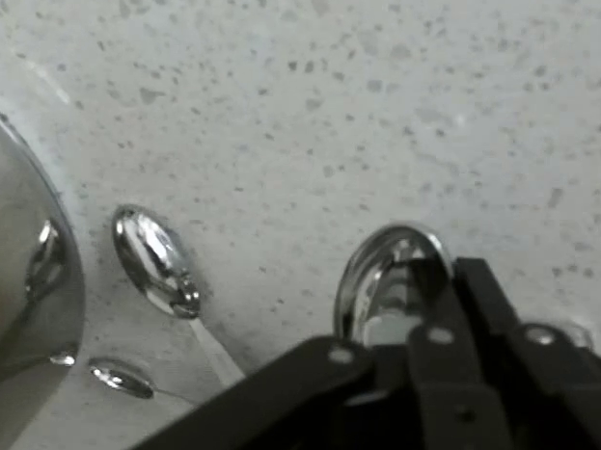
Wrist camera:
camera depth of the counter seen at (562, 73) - 0.16 metres
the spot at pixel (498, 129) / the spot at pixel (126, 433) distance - 0.20 metres
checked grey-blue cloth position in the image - no checked grey-blue cloth in view
